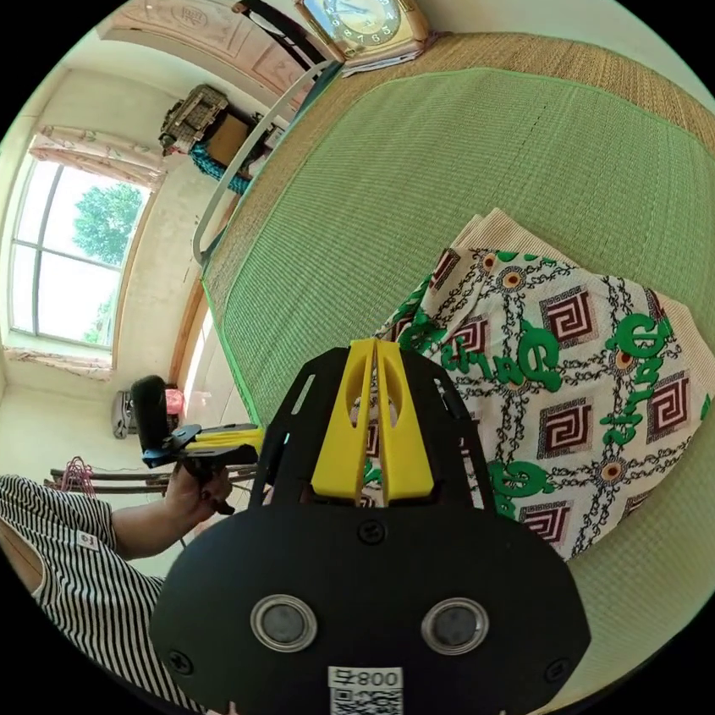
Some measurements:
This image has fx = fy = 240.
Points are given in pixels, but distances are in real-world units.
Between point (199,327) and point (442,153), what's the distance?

Approximately 307.6 cm.

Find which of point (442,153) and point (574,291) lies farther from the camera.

I think point (442,153).

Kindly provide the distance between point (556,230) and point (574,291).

It comes to 6.2 cm.

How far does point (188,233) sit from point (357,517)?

Somewhere around 296.8 cm.

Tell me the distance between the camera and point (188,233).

Somewhere near 196.8 cm.

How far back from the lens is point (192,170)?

Depth: 153.3 cm.

